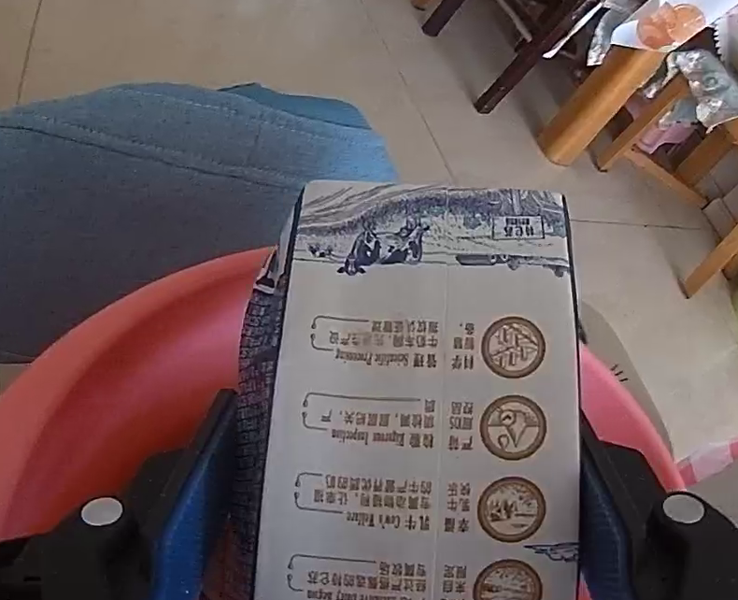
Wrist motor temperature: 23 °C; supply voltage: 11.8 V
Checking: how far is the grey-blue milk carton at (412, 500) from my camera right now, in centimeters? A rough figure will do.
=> 9
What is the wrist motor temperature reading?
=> 23 °C
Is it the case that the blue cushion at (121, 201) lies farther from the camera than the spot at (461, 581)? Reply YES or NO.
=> YES.
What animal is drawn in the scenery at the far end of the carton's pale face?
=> A cow
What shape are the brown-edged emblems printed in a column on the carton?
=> Round, like circles
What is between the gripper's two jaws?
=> A printed carton is between the jaws.
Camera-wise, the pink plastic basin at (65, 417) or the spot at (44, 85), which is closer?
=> pink plastic basin at (65, 417)
